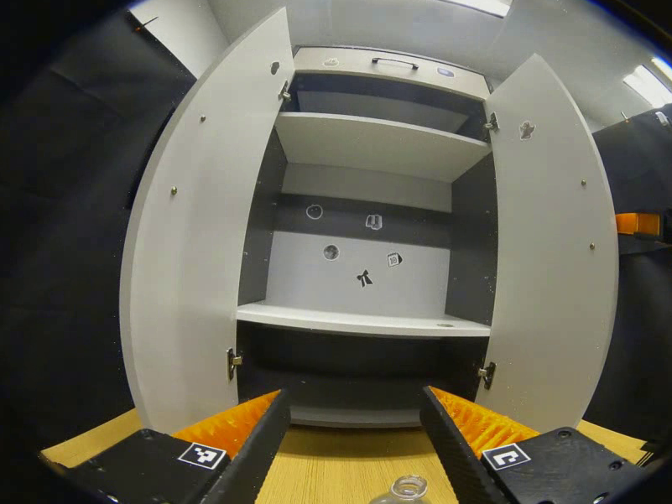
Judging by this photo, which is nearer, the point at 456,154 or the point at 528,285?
the point at 528,285

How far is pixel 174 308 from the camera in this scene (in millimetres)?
221

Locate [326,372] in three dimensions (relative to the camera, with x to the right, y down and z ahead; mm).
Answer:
(-28, 335, 597)

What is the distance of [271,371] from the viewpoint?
557 millimetres

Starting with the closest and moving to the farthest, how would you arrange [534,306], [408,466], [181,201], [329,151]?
[181,201]
[534,306]
[408,466]
[329,151]

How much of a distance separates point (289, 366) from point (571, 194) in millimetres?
702

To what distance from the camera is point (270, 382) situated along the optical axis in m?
0.49

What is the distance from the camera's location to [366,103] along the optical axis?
60.9 centimetres

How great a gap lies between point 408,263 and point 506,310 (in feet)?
1.06

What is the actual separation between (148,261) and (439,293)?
2.141 ft

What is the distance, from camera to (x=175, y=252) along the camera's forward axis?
0.22m

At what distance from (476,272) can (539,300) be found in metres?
0.22

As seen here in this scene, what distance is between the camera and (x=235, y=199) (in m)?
0.36

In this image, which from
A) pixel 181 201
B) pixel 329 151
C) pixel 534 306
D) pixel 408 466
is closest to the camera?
pixel 181 201

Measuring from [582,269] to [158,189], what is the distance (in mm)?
443

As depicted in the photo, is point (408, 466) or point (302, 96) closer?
point (408, 466)

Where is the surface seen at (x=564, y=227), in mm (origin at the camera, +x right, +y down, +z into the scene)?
(294, -45, 255)

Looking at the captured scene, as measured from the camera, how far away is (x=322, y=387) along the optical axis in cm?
50.3

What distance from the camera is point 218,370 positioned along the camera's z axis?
1.019 ft

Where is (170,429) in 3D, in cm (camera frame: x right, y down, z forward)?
(-17.1, 19.0, 16.8)

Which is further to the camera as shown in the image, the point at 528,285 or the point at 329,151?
the point at 329,151

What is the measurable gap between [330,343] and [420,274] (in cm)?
30.3

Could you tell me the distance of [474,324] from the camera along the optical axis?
0.46m
